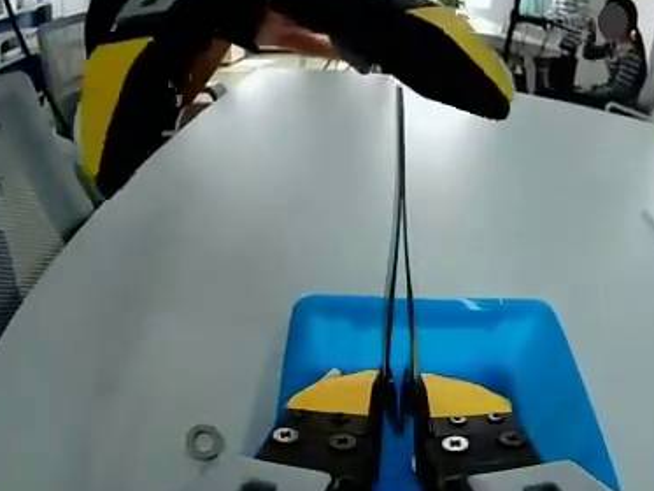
Check: the container at pixel (504, 341) nearer than 400 millimetres to camera? (Y/N)
Answer:
Y
Which one is deeper in the image, the spot at pixel (134, 405) or the spot at pixel (640, 172)?
Answer:
the spot at pixel (640, 172)
how far is the spot at pixel (644, 286) from the container at pixel (504, 341) in real life
Answer:
176 millimetres
Which sits further from the lens, the spot at pixel (186, 311) or the spot at pixel (297, 235)?
Answer:
the spot at pixel (297, 235)
the spot at pixel (437, 370) further than 100 millimetres from cam
(Y/N)
Answer:
Y
Please report the distance between the lens and the spot at pixel (644, 286).
Answer:
221 millimetres
Is the spot at pixel (334, 349) at less than 100 millimetres from the camera? (Y/N)
Answer:
N
